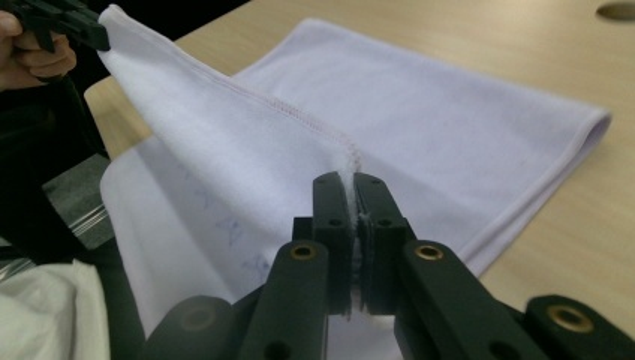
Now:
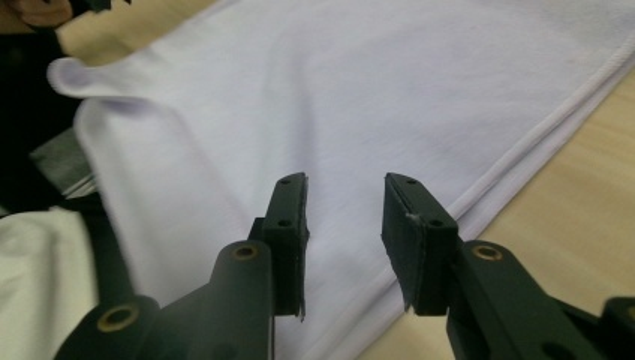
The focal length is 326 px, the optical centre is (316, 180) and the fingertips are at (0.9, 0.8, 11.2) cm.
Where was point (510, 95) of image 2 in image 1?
[471, 192]
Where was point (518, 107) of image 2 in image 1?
[477, 204]
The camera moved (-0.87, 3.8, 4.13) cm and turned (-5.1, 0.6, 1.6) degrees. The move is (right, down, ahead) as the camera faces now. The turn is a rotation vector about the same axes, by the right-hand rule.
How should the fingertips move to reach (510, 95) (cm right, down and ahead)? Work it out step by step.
Match in image 1: (471, 192)
Lens distortion: small
Without the rotation = (471, 192) rotated by (5.1, -0.6, -1.6) degrees = (467, 159)
Parallax in y = 159 − 95 = 64 px
Pixels from centre = 159 − 180 = -21 px
Depth = (focal length × move down − pixels from centre × move ahead) / parallax = (326 × 3.8 − (-21) × 4.13) / 64 = (1238.8 − (-86.73)) / 64 = 1325.53 / 64 = 20.7 cm
Right of the camera = (x − centre x) × depth / focal length = (510 − 316) × 20.7 / 326 = 12.3 cm
Down from the camera = (y − centre y) × depth / focal length = (95 − 180) × 20.7 / 326 = -5.4 cm
From the fingertips = (right, down, depth) − fingertips = (12.3, -5.4, 20.7) − (0.9, 0.8, 11.2) = (11.4, -6.2, 9.5) cm
Between the fingers? no
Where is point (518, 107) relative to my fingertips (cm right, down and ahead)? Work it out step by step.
Match in image 1: (477, 204)
Lens distortion: small
Without the rotation = (477, 204) rotated by (5.1, -0.6, -1.6) degrees = (473, 170)
Parallax in y = 170 − 107 = 63 px
Pixels from centre = 170 − 180 = -10 px
Depth = (focal length × move down − pixels from centre × move ahead) / parallax = (326 × 3.8 − (-10) × 4.13) / 63 = (1238.8 − (-41.3)) / 63 = 1280.1 / 63 = 20.3 cm
Right of the camera ≈ 12.8 cm
Down from the camera ≈ -4.6 cm
From the fingertips = (right, down, depth) − fingertips = (12.8, -4.6, 20.3) − (0.9, 0.8, 11.2) = (11.9, -5.4, 9.1) cm
Between the fingers? no
